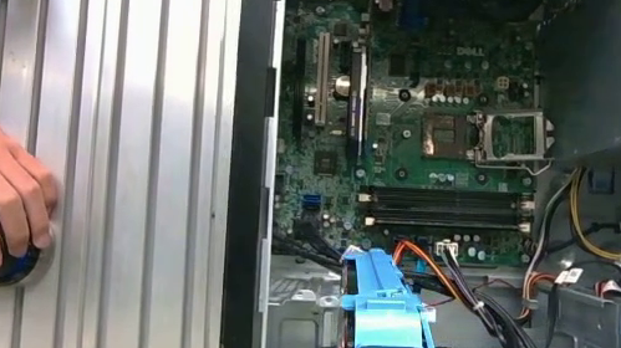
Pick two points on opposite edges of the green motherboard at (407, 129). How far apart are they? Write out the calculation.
Real size ≈ 21.3 cm
Opposite edges: (394, 242), (420, 19)
Apparent size = √((420 - 394)² + (242 - 19)²) = 225 px
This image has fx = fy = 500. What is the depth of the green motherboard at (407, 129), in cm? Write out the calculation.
Depth = focal length · real size / apparent size = 500 · 21.3 / 225 = 47.3 cm
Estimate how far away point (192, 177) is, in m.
0.47
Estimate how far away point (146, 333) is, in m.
0.46
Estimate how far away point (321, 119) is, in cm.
44.7
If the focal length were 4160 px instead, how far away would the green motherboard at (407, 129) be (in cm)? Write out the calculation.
Depth = focal length · real size / apparent size = 4160 · 21.3 / 225 = 393.8 cm
